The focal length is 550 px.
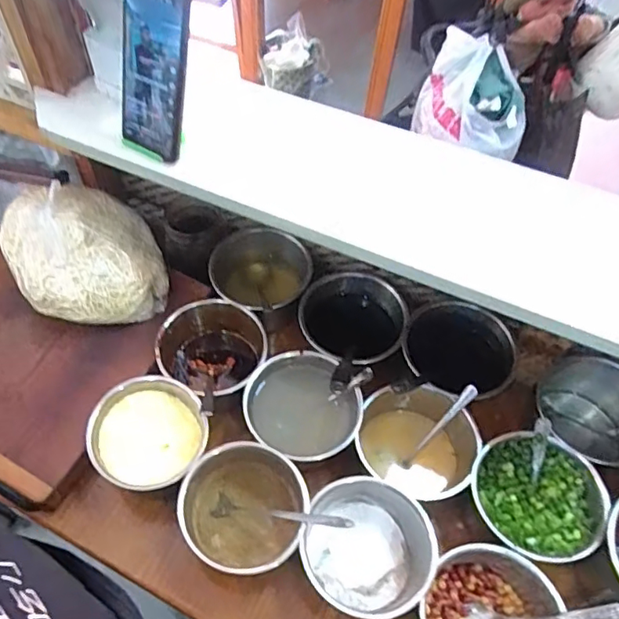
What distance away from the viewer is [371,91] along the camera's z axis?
225.9 cm

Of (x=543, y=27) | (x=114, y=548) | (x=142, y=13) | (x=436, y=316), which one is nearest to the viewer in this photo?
(x=142, y=13)

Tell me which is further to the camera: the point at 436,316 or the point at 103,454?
the point at 436,316

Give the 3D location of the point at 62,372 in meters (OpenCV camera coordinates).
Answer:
(-0.313, 0.080, 0.666)

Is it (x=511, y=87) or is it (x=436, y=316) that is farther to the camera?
(x=511, y=87)

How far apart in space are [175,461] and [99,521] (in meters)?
0.112

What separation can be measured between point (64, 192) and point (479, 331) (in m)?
0.543

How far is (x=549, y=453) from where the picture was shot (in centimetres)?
62.9

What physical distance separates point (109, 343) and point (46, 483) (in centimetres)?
19.1

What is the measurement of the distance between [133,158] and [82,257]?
0.468 feet

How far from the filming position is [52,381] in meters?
0.656

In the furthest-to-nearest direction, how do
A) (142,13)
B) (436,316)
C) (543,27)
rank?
1. (543,27)
2. (436,316)
3. (142,13)

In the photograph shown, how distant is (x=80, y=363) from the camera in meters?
0.676

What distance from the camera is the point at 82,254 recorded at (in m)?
0.666

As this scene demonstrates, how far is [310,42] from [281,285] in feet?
5.015

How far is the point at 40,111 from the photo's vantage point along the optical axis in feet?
2.124

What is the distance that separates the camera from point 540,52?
4.264 ft

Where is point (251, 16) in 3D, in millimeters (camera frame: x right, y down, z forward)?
(-250, -1191, 2361)

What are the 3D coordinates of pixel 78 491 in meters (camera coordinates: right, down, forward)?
(-0.273, 0.216, 0.616)

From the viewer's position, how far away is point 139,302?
69.6 cm

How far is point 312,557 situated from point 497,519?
0.204m

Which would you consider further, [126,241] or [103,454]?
[126,241]

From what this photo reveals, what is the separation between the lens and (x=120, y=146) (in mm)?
616
